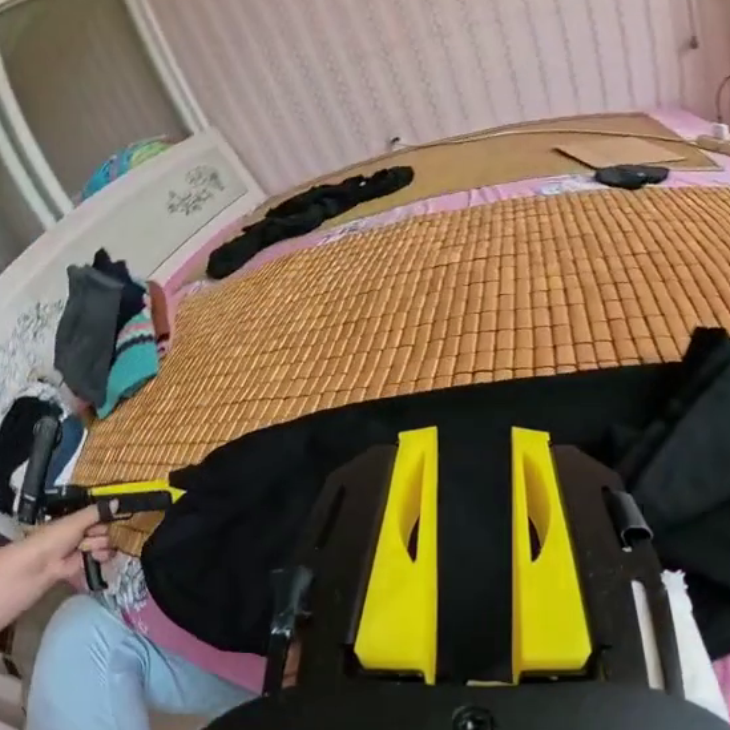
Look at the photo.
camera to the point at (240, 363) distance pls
0.683 m.
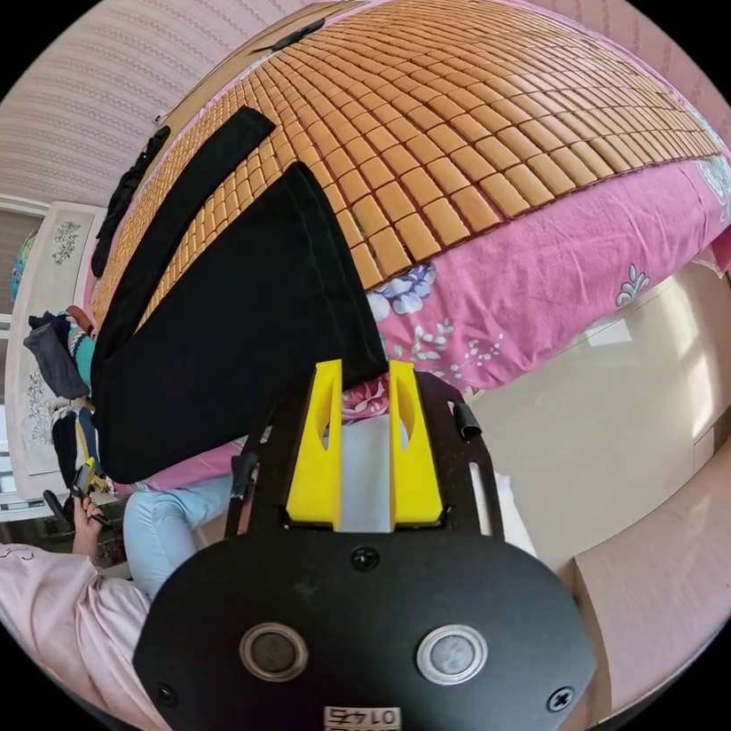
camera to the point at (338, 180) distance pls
0.184 m.
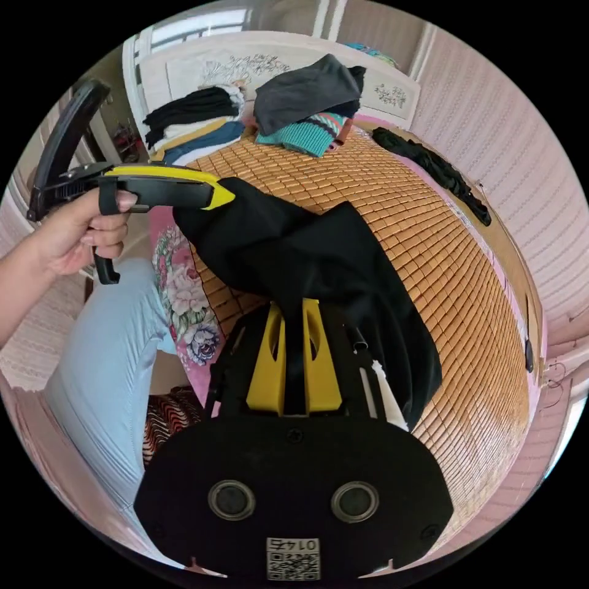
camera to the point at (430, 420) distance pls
0.200 m.
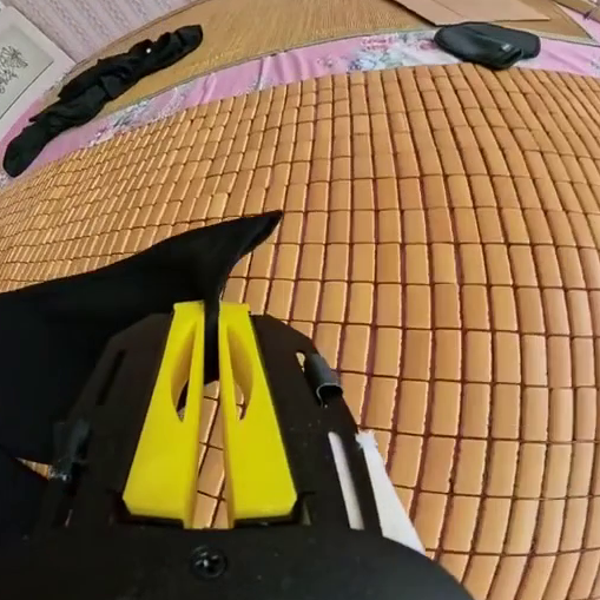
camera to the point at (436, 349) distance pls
0.240 m.
